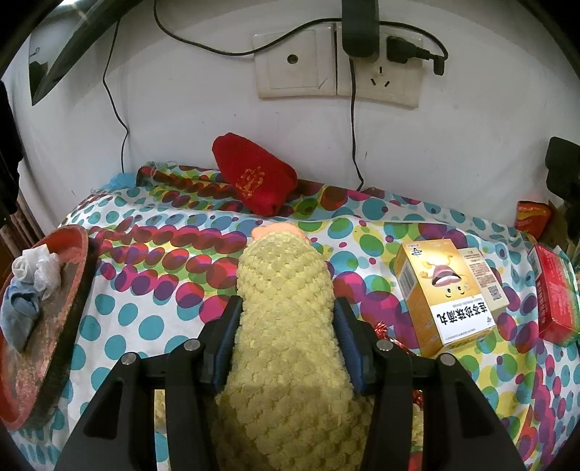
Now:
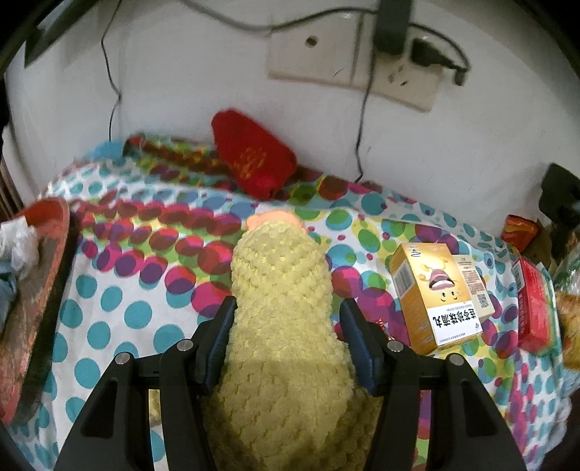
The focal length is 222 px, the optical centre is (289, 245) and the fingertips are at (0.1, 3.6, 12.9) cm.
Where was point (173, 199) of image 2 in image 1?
[184, 223]
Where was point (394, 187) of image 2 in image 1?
[396, 190]
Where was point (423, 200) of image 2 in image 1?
[427, 199]
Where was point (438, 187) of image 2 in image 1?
[441, 182]
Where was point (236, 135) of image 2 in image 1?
[236, 157]
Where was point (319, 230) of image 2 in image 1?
[321, 240]
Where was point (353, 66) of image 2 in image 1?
[336, 75]
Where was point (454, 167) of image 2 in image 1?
[453, 161]
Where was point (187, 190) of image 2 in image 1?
[197, 213]
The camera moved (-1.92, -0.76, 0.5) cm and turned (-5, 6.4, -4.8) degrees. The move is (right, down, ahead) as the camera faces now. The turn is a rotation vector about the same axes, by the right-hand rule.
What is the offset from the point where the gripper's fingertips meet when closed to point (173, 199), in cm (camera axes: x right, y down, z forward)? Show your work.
Match in image 1: (184, 223)
Lens distortion: too large to triangulate
Depth by eye: about 21.8 cm
Right of the camera: about -12.8 cm
Down from the camera: about -5.1 cm
Offset = (right, down, depth) - fingertips = (-12.8, -5.1, 21.8) - (0.1, 3.6, 12.9) = (-12.9, -8.7, 8.9) cm
Is that point where the fingertips would close? no
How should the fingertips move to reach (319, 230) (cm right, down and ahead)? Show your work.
Match in image 1: (321, 240)
Lens distortion: small
With the camera's turn undone = (321, 240) rotated by (5, -6.4, 4.8) degrees = (297, 222)
Shift in x = 297 - 319 = -22 px
Pixels from centre = 297 - 289 = 8 px
Depth = (focal length * move right - pixels from centre * move ahead) / shift = (222 * (-1.92) - 8 * 0.5) / (-22) = (-426.24 - 4) / (-22) = -430.24 / (-22) = 19.6 cm
Right of the camera = (x - centre x) * depth / focal length = (319 - 289) * 19.6 / 222 = 2.6 cm
Down from the camera = (y - centre y) * depth / focal length = (230 - 245) * 19.6 / 222 = -1.3 cm
Offset = (right, down, depth) - fingertips = (2.6, -1.3, 19.6) - (0.1, 3.6, 12.9) = (2.5, -4.9, 6.7) cm
Is that point where the fingertips would close? no
